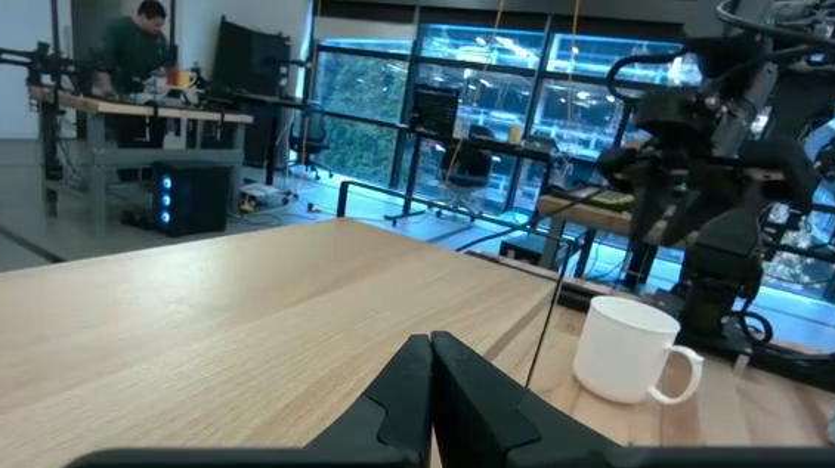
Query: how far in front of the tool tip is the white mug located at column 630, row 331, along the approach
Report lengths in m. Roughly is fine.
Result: About 0.32 meters.
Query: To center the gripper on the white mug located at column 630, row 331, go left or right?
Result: right
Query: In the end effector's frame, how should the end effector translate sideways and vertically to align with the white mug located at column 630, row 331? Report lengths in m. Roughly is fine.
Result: Right: 0.23 meters, down: 0.16 meters.
